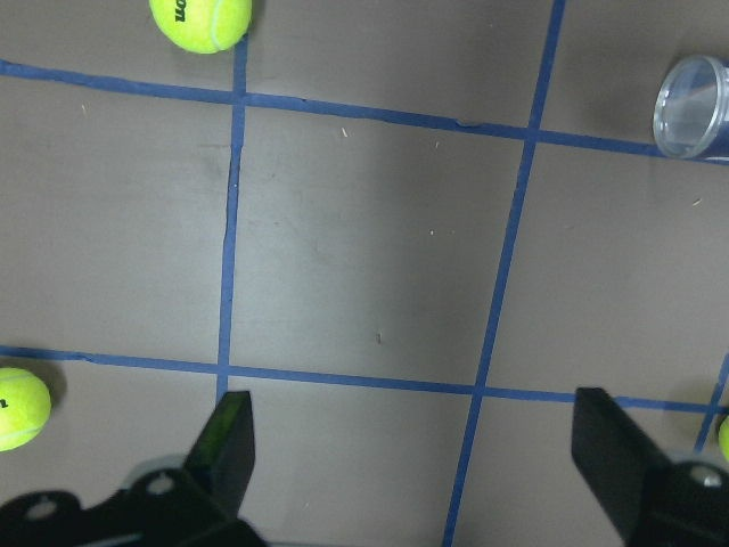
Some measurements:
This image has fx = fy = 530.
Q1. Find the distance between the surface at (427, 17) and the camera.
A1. 41.1 cm

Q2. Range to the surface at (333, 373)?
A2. 49.3 cm

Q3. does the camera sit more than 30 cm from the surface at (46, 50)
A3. Yes

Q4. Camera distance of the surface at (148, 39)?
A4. 40.4 cm

